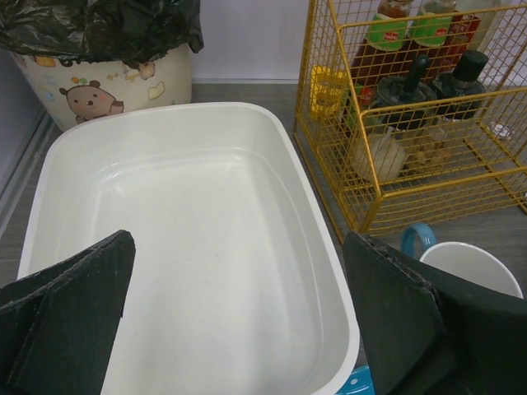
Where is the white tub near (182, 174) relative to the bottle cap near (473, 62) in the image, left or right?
Left
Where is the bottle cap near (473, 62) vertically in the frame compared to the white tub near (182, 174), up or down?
Up
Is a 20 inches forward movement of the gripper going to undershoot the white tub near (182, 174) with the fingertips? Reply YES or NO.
NO
